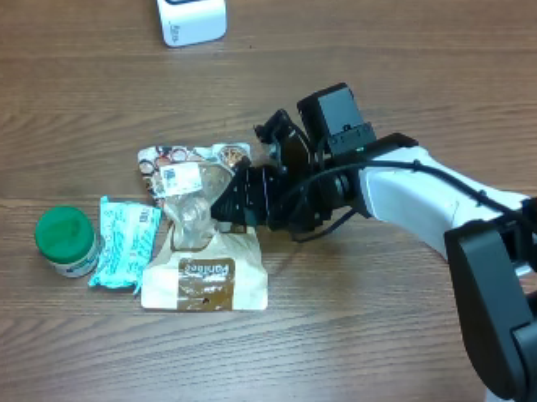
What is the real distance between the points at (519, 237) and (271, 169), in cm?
35.1
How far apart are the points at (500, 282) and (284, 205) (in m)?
0.362
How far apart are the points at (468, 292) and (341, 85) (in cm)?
31.3
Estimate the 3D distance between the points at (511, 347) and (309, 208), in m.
0.355
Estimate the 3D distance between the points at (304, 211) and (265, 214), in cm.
4.5
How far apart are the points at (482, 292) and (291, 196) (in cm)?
35.3
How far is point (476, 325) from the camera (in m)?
0.520
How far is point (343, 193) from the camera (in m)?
0.710
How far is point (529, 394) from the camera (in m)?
0.507
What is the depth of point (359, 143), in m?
0.760
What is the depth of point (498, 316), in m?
0.492
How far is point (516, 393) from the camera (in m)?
0.497
